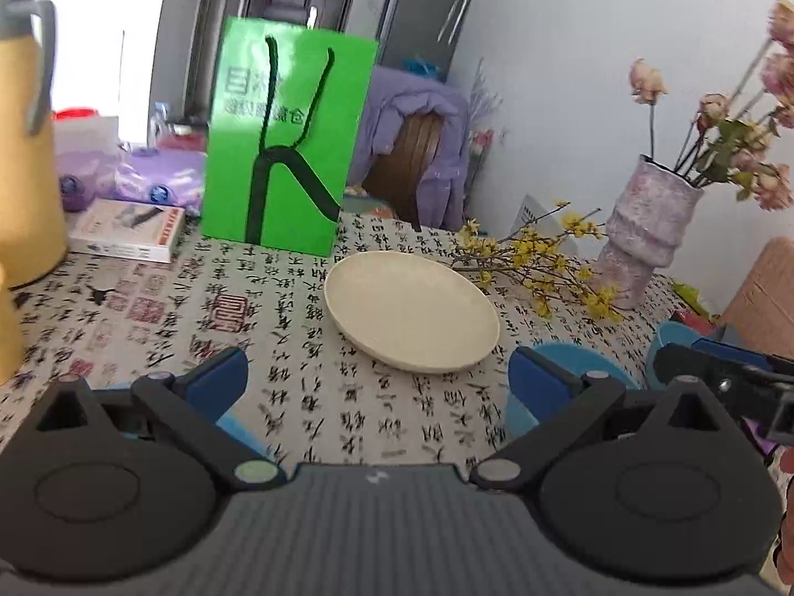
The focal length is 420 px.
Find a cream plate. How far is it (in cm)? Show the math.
Pixel: (412, 312)
Edge pixels: (326, 277), (494, 347)
Apparent span = √((494 − 326)² + (347 − 277)²) = 182 px
Actual span ≈ 19.4 cm
Depth = focal length × actual span / apparent span = 420 × 19.4 / 182 = 44.8 cm
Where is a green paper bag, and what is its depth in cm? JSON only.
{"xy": [284, 140], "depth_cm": 45.1}
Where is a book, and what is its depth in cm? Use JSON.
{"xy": [126, 229], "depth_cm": 42.2}
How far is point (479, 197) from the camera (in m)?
2.041
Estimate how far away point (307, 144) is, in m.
0.456
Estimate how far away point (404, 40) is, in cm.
272.1
